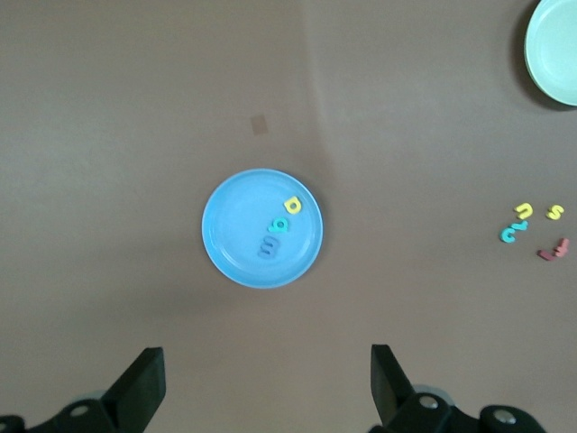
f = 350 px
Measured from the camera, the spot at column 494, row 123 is 58 centimetres away.
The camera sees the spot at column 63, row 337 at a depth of 62 centimetres.
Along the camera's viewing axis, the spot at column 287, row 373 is 64 centimetres out.
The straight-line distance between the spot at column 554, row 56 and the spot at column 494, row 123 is 13 centimetres.
